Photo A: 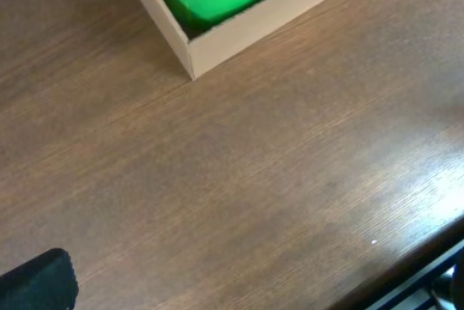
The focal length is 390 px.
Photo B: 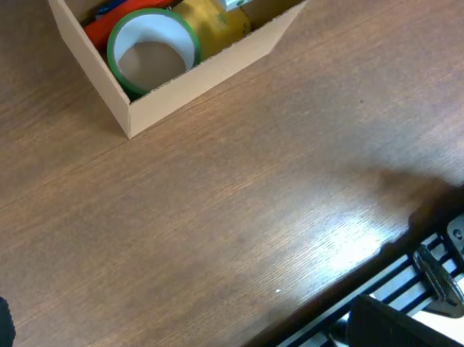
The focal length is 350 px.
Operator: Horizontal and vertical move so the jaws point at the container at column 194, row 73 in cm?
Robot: Right: 0.9 centimetres / up: 3.4 centimetres.
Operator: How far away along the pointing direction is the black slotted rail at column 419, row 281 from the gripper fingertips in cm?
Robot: 22.8 centimetres.
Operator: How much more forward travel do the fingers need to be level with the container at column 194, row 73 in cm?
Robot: 23.6 centimetres.
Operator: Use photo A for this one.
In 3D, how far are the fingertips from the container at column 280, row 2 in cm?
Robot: 25.3 centimetres.
